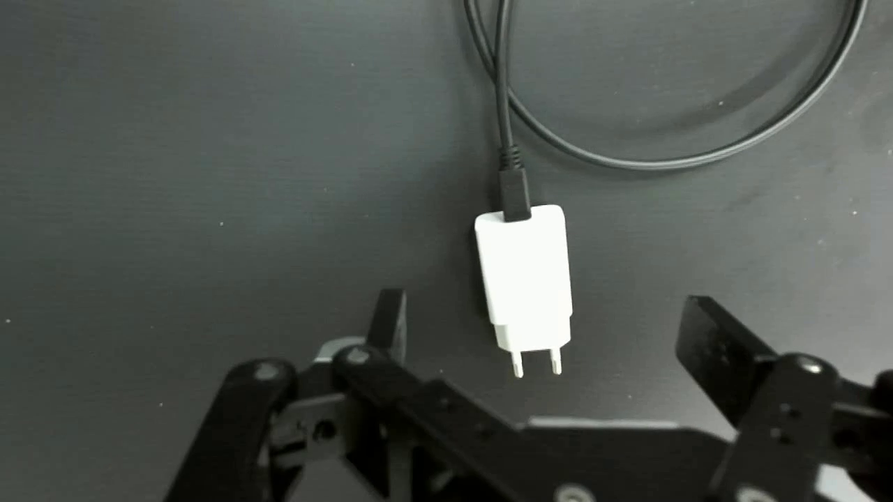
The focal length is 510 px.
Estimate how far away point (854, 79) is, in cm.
21.9
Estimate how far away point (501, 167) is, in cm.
22.6
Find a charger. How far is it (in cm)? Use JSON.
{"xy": [522, 246], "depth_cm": 23.0}
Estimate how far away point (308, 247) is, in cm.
24.6
